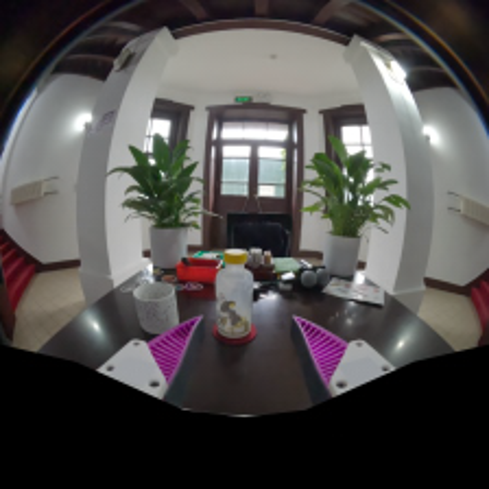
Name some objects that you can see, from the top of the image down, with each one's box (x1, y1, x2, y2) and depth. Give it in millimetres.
- potted green plant: [107, 133, 216, 269]; 540 mm
- potted green plant: [301, 135, 410, 277]; 661 mm
- bottle with yellow cap: [216, 249, 253, 338]; 316 mm
- red box: [177, 258, 223, 284]; 579 mm
- magazine: [323, 277, 384, 306]; 572 mm
- white patterned cup: [133, 282, 179, 334]; 310 mm
- red round coaster: [212, 323, 258, 345]; 348 mm

